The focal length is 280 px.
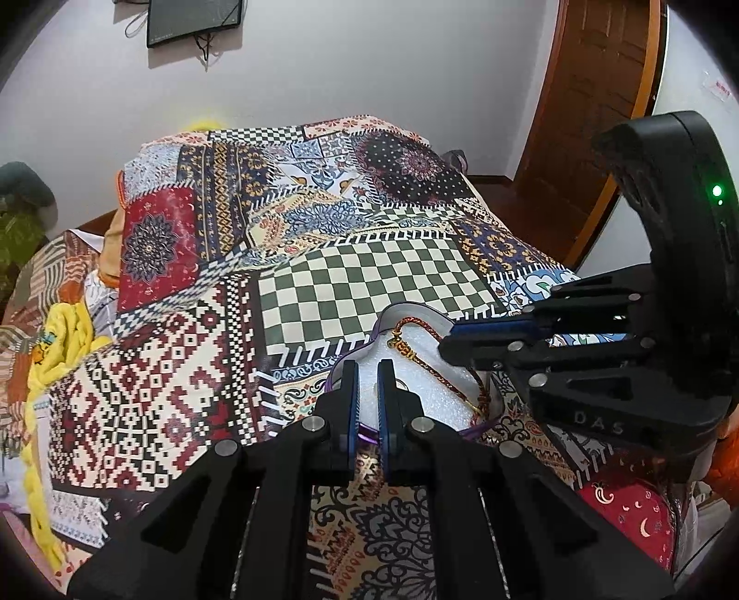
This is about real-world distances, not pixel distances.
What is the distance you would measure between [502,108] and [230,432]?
2.093 meters

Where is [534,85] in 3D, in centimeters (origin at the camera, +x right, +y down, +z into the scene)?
(114.0, -147.4, 130.0)

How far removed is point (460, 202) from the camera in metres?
0.574

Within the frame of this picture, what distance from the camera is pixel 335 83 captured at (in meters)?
1.027

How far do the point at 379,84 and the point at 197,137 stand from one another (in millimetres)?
1022

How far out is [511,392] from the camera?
18.2 centimetres

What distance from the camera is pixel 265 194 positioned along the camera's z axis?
41.9cm

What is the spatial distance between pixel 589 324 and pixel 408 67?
151.5 centimetres

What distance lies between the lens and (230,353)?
0.586 ft

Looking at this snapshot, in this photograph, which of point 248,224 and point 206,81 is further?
point 206,81

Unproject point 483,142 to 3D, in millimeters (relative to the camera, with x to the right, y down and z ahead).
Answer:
(770, -1050, 1612)

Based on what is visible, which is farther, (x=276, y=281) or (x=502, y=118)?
(x=502, y=118)

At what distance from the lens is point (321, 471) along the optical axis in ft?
0.214

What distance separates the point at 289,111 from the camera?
1054 mm

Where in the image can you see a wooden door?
(596, 116)

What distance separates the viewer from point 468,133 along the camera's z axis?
151.7cm

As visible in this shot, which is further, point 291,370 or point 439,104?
point 439,104

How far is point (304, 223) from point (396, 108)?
1272mm
